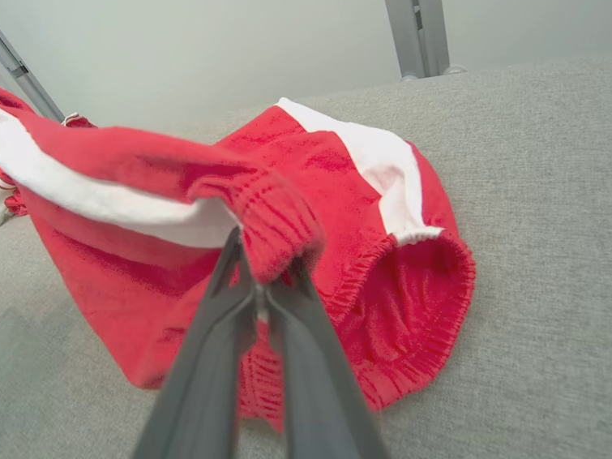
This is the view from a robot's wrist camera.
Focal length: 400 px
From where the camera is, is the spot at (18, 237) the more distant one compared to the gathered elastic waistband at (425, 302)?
yes
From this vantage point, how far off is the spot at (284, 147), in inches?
It's about 12.3 in away.
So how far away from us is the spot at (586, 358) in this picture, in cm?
Somewhere near 16.8 cm.
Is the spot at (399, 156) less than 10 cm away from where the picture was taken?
no
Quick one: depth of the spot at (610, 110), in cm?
Estimated at 26.3 cm.
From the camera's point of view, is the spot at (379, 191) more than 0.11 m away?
yes
